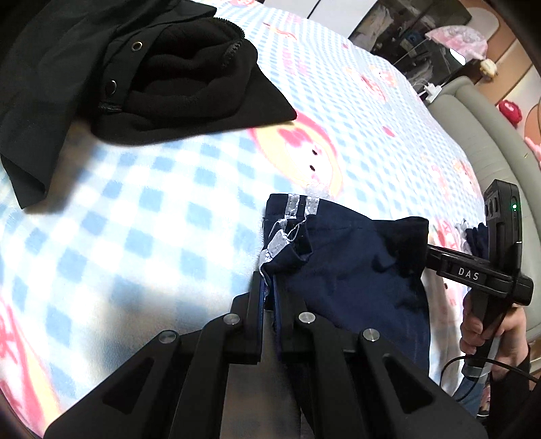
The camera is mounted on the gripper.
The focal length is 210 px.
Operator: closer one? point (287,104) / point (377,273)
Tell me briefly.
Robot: Point (377,273) is closer to the camera.
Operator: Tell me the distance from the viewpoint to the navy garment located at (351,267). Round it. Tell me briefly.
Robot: I'd estimate 14 centimeters.
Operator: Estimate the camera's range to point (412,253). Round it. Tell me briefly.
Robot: That's 16 centimeters.
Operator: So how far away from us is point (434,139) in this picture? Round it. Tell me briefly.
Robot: Roughly 55 centimeters from the viewpoint.
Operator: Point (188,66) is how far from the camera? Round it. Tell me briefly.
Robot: About 12 centimeters.
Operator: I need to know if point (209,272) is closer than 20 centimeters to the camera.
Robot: Yes.
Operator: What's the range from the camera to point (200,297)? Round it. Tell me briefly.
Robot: Approximately 9 centimeters.
